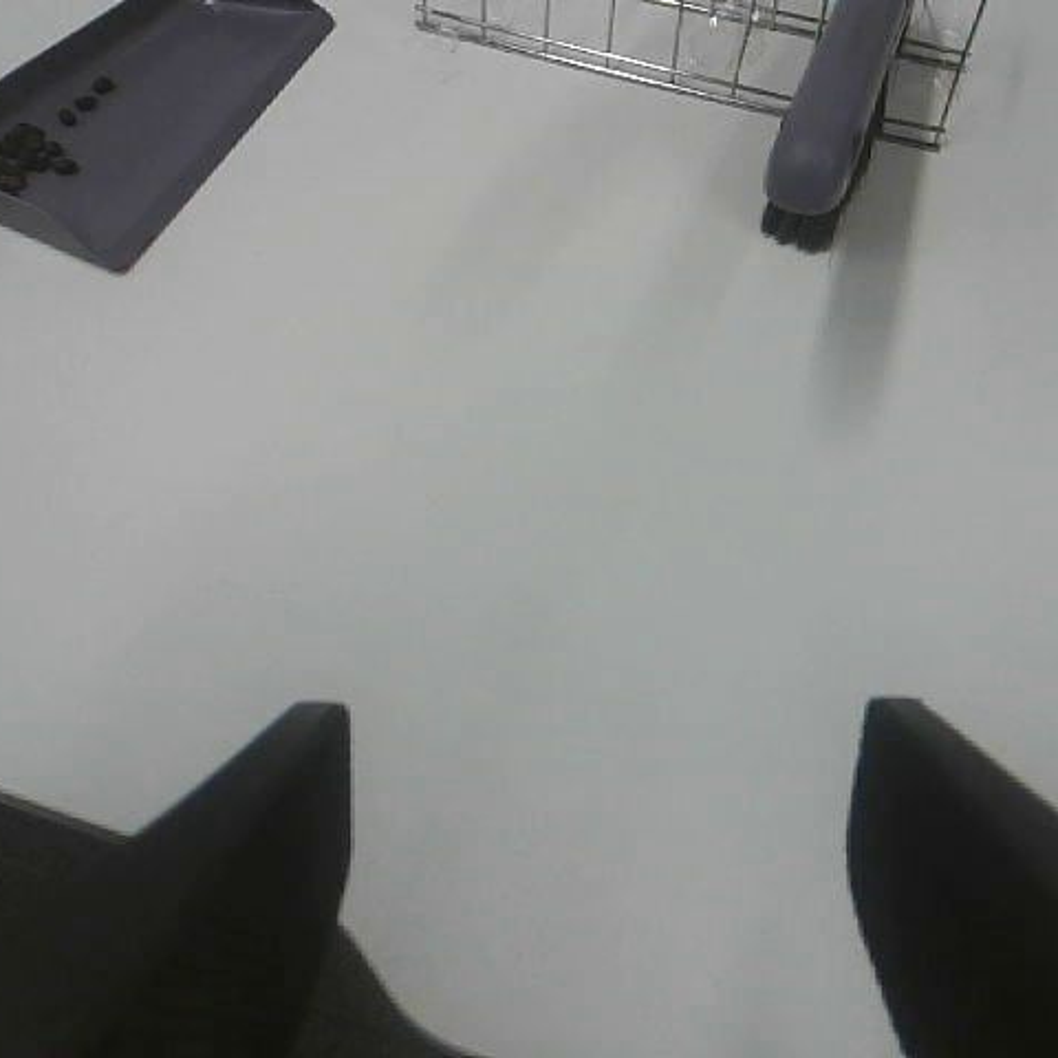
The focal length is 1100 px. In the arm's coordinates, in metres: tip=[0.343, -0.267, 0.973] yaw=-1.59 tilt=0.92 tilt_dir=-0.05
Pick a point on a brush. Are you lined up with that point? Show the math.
Brush: pixel (836, 122)
Where the gripper would land if lowered straight down: (557, 1034)
Offset right in the image: about 0.097 m
Offset up in the image: about 0.293 m
Image right, in the arm's axes = (cos(yaw), sin(yaw)) = (cos(-1.59), sin(-1.59)) = (-0.019, -1.000)
Image up, in the arm's axes = (-sin(yaw), cos(yaw)) = (1.000, -0.019)
Move = offset right * image right + offset up * image up = 0.097 * (-0.019, -1.000) + 0.293 * (1.000, -0.019) = (0.291, -0.103) m
Goal = tip + move = (0.343, -0.267) + (0.291, -0.103) = (0.634, -0.370) m
Distance to move = sqrt(0.291^2 + (-0.103)^2) = 0.309 m
Lined up (within 0.02 m)? 0.309 >= 0.02, so no
